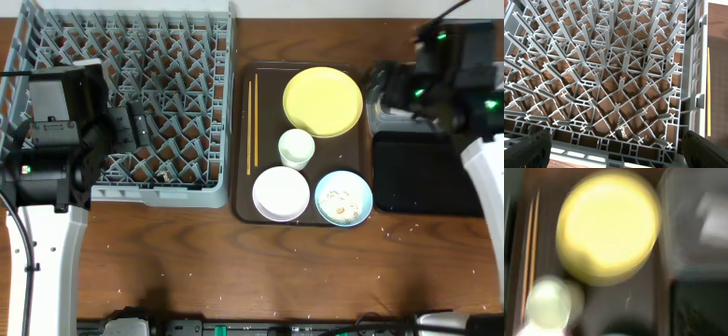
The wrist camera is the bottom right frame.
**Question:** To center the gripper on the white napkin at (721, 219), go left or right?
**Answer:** right

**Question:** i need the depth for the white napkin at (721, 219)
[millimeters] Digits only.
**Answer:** 290

